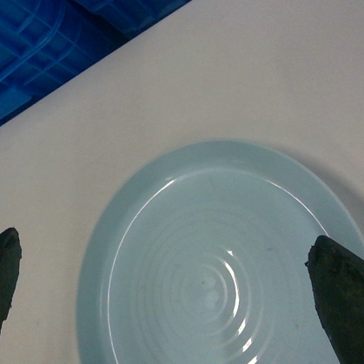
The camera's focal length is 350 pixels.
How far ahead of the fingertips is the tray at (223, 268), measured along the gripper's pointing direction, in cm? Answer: 6.9 centimeters.
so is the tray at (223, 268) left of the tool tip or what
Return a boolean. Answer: False
